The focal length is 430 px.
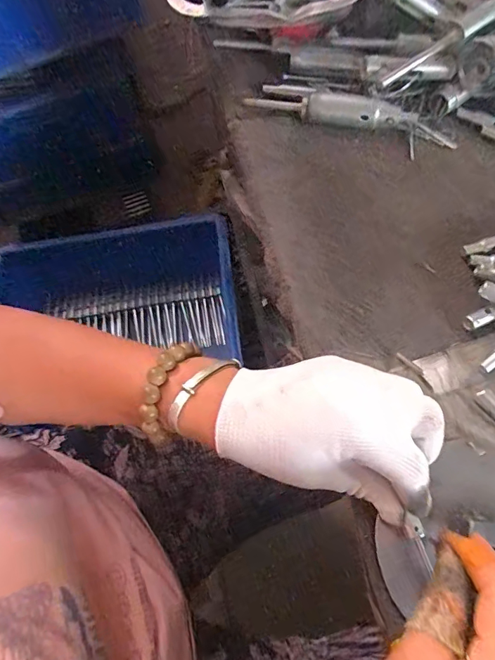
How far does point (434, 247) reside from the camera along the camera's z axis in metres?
0.35

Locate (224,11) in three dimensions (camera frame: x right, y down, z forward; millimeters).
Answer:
(-18, -279, 405)

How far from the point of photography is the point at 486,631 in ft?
0.57

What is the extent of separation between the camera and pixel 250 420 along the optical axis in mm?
248

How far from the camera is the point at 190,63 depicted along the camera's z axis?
0.46 meters

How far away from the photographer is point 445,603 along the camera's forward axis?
0.649 feet

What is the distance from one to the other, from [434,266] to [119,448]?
34.8 cm

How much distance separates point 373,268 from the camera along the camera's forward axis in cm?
34.8

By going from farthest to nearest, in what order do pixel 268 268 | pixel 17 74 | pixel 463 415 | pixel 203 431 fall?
pixel 17 74
pixel 268 268
pixel 463 415
pixel 203 431

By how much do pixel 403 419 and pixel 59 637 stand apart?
24.0cm

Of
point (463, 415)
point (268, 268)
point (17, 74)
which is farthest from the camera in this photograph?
point (17, 74)

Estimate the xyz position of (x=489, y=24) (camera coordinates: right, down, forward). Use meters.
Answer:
(0.207, -0.256, 0.382)

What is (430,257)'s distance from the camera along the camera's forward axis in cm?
35.0

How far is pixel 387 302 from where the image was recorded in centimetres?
33.6

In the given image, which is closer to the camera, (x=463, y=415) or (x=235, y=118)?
(x=463, y=415)

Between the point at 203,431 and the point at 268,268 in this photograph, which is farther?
the point at 268,268

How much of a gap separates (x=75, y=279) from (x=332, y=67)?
1.511 ft

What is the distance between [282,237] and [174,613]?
0.33m

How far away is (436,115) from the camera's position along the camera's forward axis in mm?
404

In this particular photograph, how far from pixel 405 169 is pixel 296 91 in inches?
4.97

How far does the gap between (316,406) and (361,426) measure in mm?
27

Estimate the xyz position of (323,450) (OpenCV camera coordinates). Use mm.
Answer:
(43, 69, 236)

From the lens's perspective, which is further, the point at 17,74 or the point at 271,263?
the point at 17,74
